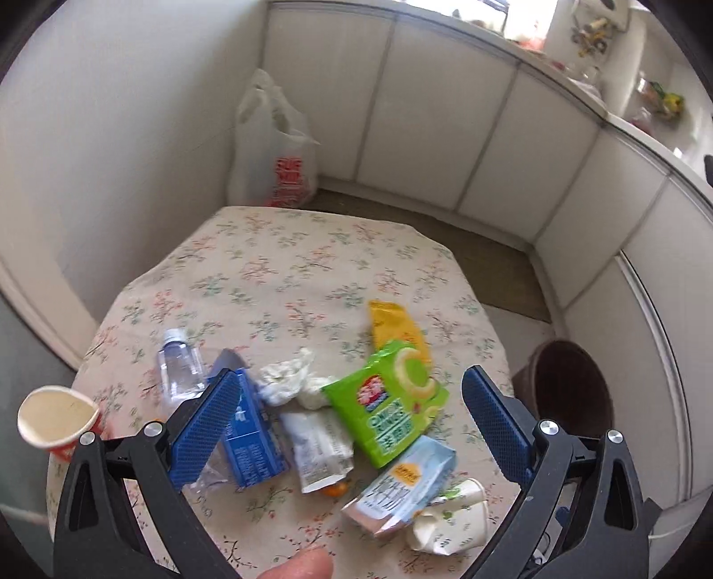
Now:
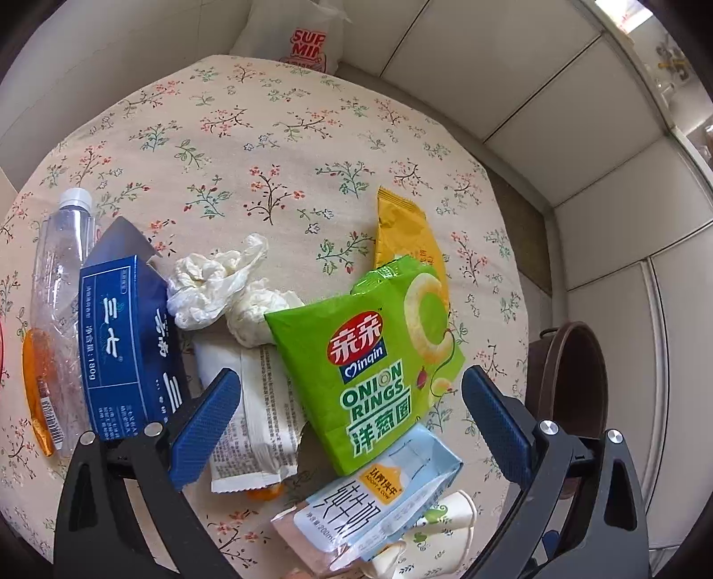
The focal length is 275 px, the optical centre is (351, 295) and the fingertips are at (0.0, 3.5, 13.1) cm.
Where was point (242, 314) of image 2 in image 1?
[306, 392]
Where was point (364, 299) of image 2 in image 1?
[370, 370]
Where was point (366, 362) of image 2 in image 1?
[379, 401]
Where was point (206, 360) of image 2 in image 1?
[290, 421]
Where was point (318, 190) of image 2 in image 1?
[332, 310]
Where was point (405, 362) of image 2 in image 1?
[402, 399]
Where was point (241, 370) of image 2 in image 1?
[311, 422]
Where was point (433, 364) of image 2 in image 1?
[422, 399]
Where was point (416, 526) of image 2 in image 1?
[439, 502]
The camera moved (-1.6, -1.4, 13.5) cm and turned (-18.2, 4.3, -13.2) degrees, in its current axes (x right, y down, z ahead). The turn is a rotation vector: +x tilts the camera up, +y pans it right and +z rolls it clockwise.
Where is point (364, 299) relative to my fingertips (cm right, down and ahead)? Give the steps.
Match in image 1: (370, 370)
Lens distortion: small
Without the rotation = (370, 370) rotated by (18.2, -4.3, 13.2) degrees = (342, 281)
Parallax in x = 342 − 364 = -22 px
Pixels from centre = 342 − 351 = -9 px
Depth = (focal length × move right − pixels from centre × move ahead) ÷ parallax = (275 × (-1.6) − (-9) × 13.5) ÷ (-22) = (-440 − (-121.5)) ÷ (-22) = -318.5 ÷ (-22) = 14.5 cm
Right of the camera = (x − centre x) × depth ÷ focal length = (364 − 351) × 14.5 ÷ 275 = 0.7 cm
Down from the camera = (y − centre y) × depth ÷ focal length = (299 − 295) × 14.5 ÷ 275 = 0.2 cm
Offset = (right, down, depth) − fingertips = (0.7, 0.2, 14.5) − (0.0, 3.5, 13.1) = (0.7, -3.3, 1.4) cm
Between the fingers? no
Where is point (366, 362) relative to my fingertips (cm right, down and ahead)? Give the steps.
Match in image 1: (379, 401)
Lens distortion: too large to triangulate
Depth ≈ 14.2 cm
Right of the camera = (x − centre x) × depth ÷ focal length = (366 − 351) × 14.2 ÷ 275 = 0.8 cm
Down from the camera = (y − centre y) × depth ÷ focal length = (362 − 295) × 14.2 ÷ 275 = 3.5 cm
Offset = (right, down, depth) − fingertips = (0.8, 3.5, 14.2) − (0.0, 3.5, 13.1) = (0.8, 0.0, 1.1) cm
Between the fingers? maybe
